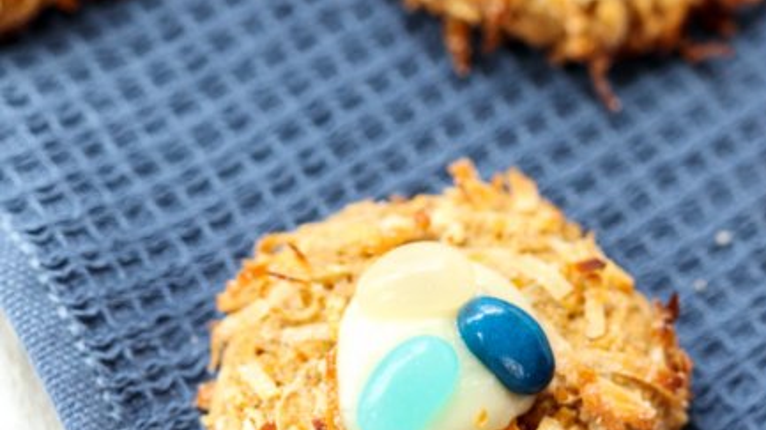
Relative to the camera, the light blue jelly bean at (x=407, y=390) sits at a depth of 0.299 meters.
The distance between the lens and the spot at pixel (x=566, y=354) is 0.311 meters.
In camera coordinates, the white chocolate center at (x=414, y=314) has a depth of 0.304 meters.
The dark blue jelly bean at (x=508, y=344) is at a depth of 0.300 meters.
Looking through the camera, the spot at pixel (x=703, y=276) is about 0.345 meters away.
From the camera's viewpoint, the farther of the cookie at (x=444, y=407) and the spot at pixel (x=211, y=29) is the spot at pixel (x=211, y=29).
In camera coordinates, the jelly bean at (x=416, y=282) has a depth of 0.304 meters.
